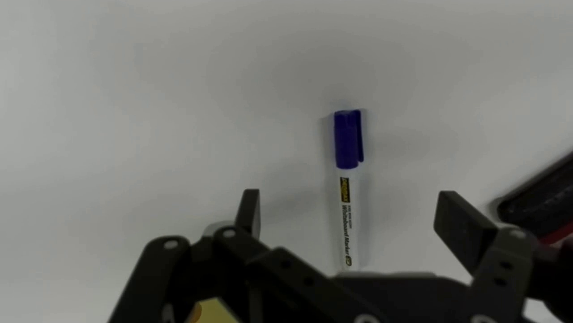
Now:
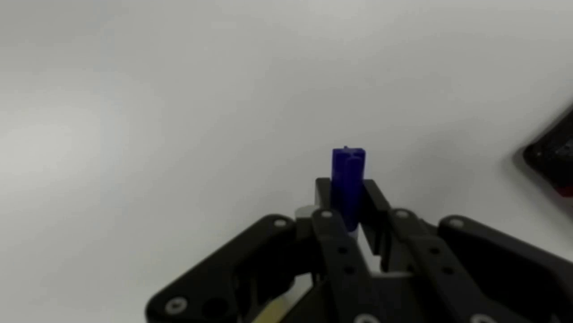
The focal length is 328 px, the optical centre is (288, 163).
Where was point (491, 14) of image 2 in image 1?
[503, 76]
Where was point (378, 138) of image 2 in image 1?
[372, 176]
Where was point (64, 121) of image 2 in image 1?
[30, 119]
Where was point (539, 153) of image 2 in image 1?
[511, 210]
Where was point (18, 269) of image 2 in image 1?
out of view
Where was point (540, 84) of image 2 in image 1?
[526, 146]
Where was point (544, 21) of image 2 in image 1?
[546, 90]
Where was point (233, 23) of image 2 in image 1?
[242, 40]
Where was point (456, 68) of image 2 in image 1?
[459, 122]
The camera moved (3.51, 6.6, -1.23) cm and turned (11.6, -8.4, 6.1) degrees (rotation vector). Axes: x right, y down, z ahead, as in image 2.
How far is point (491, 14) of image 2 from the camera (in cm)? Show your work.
Match in image 1: (503, 76)
Lens distortion: small
Corrected for the turn = (503, 76) rotated by (-11.6, 8.4, -6.1) degrees = (560, 112)
Disparity in y = 112 - 14 = 98 px
Pixels from centre = 112 - 163 = -51 px
Depth = (focal length * move down - pixels from centre * move ahead) / disparity = (328 * 6.6 - (-51) * (-1.23)) / 98 = (2164.8 - 62.73) / 98 = 2102.07 / 98 = 21.4 cm
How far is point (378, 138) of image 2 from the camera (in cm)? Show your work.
Match in image 1: (372, 176)
Lens distortion: small
Corrected for the turn = (372, 176) rotated by (-11.6, 8.4, -6.1) degrees = (434, 234)
Disparity in y = 234 - 138 = 96 px
Pixels from centre = 234 - 163 = 71 px
Depth = (focal length * move down - pixels from centre * move ahead) / disparity = (328 * 6.6 - 71 * (-1.23)) / 96 = (2164.8 - (-87.33)) / 96 = 2252.13 / 96 = 23.5 cm
